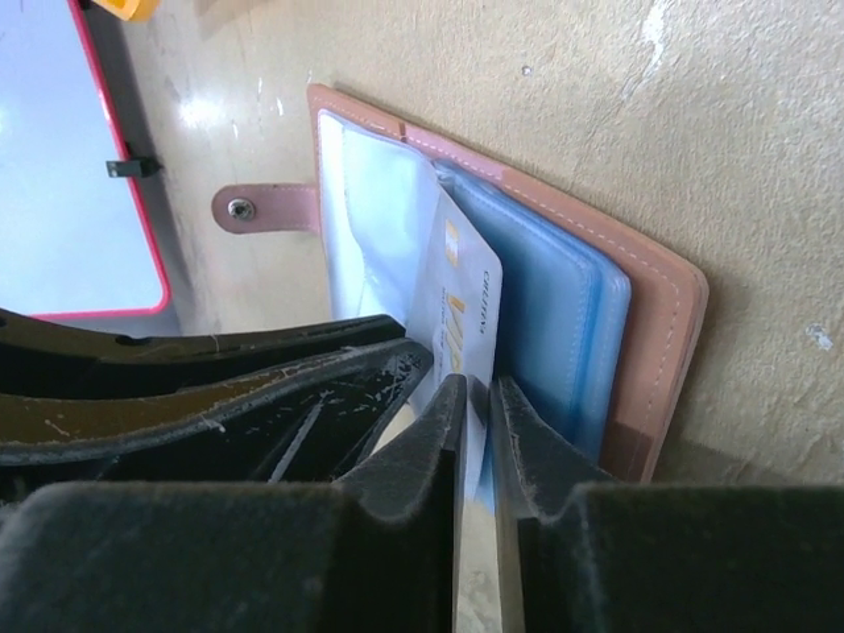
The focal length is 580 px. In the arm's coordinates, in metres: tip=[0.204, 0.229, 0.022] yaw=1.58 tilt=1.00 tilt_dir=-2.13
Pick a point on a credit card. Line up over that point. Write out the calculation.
Credit card: at (468, 311)
Where the gripper would land: (518, 368)
Offset right in the image ≈ -0.002 m
Offset up in the image ≈ 0.021 m
Image right, in the arm's axes = (cos(yaw), sin(yaw)) = (cos(1.58), sin(1.58)) = (-0.009, 1.000)
Image up, in the arm's axes = (-sin(yaw), cos(yaw)) = (-1.000, -0.009)
Move = offset right · image right + offset up · image up = -0.002 · (-0.009, 1.000) + 0.021 · (-1.000, -0.009) = (-0.021, -0.002) m
Goal = tip + move = (0.204, 0.229) + (-0.021, -0.002) = (0.183, 0.227) m
Distance to move = √((-0.021)² + (-0.002)²) = 0.021 m
Lined up before moving (within 0.02 m)? 0.021 ≥ 0.02, so no
